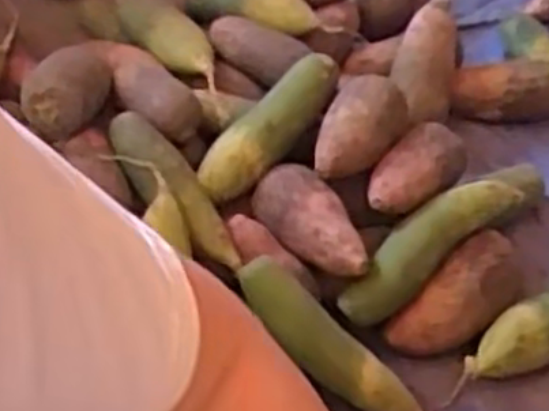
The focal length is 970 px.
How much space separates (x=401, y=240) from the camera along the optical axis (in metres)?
0.94

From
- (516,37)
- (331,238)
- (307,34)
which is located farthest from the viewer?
(516,37)

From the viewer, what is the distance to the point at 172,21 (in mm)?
1056

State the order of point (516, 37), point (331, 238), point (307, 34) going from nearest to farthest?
point (331, 238) → point (307, 34) → point (516, 37)

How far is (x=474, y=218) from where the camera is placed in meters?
0.97

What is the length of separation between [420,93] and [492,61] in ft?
0.59

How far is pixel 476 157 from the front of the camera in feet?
3.75

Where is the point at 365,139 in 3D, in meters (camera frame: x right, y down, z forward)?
(0.090, -0.065, 0.961)

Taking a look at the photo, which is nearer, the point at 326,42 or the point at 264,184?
the point at 264,184

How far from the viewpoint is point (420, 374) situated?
3.129 ft

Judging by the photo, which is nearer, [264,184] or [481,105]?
[264,184]

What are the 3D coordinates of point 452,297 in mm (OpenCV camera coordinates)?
(172, 89, 947)

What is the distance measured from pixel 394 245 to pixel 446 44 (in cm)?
27.8

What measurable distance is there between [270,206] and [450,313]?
0.20 meters

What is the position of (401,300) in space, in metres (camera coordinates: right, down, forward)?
(0.121, 0.091, 0.939)

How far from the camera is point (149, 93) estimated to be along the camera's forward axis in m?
0.98

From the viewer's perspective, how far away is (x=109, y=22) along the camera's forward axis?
113.5cm

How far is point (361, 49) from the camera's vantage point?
3.806 ft

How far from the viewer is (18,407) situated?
289 mm

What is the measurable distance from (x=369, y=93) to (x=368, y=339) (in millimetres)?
247

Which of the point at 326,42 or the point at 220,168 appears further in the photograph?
the point at 326,42

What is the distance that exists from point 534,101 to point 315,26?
28.6cm

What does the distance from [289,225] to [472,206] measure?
0.18 metres
